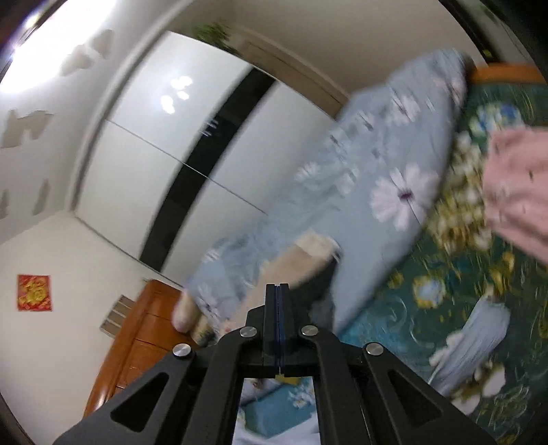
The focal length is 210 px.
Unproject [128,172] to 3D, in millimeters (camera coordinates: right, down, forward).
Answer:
(-1202, -512, 1396)

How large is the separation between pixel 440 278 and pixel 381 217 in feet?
0.771

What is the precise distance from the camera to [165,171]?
1459 mm

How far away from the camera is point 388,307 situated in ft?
1.351

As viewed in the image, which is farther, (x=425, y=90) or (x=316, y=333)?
(x=425, y=90)

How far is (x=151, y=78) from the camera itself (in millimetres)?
1130

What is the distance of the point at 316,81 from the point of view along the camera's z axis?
7.891 feet

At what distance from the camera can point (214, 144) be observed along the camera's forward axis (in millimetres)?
1457

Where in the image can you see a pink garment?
(514, 192)

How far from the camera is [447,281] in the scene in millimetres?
307

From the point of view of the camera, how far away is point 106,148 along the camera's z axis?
50.14 inches

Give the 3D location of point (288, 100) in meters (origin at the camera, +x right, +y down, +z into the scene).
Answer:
(0.125, -1.053, 1.420)

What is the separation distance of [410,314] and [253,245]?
1093 mm

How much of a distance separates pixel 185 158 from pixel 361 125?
126.4cm

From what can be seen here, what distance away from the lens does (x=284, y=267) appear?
0.628 metres

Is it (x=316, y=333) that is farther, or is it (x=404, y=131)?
(x=404, y=131)

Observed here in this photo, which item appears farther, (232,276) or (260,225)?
(260,225)

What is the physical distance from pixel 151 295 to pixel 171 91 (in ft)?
5.230
